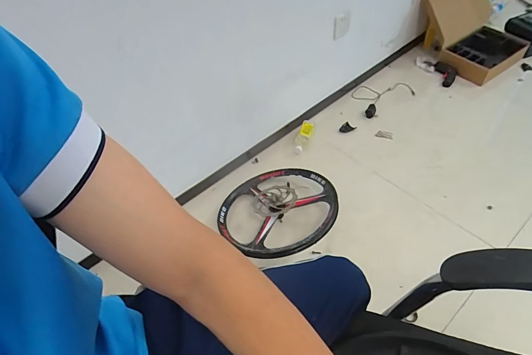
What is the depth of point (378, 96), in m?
1.577
